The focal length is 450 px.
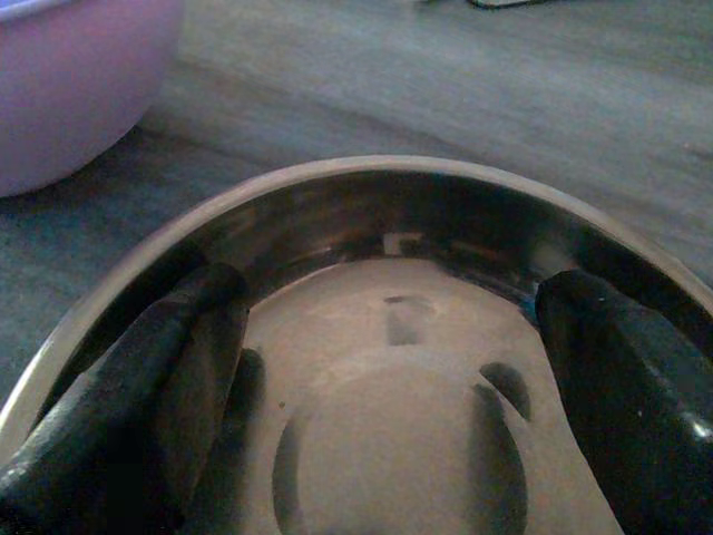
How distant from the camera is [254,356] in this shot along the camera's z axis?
0.112 m

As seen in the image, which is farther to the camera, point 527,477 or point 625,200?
point 625,200

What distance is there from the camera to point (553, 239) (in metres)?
0.116

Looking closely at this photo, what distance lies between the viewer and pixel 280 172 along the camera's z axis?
119mm

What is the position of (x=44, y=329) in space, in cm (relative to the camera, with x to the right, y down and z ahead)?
(-6.8, 1.5, 9.8)

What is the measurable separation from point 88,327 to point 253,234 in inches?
1.72

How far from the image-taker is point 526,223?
11.9cm

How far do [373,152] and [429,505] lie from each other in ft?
0.330

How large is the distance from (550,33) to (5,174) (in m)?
0.217

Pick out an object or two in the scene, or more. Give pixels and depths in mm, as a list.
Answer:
- small steel bowl [368,172]: 119 mm

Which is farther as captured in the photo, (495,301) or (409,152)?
(409,152)

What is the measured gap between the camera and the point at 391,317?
119 mm

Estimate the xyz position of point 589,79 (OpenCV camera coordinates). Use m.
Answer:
(0.096, -0.075, 0.181)

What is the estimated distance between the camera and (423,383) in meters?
0.110

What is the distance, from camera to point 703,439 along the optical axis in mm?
53

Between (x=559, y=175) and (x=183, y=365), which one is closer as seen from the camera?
(x=183, y=365)

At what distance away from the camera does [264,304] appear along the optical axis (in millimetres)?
119

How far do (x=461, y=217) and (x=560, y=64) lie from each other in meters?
0.112
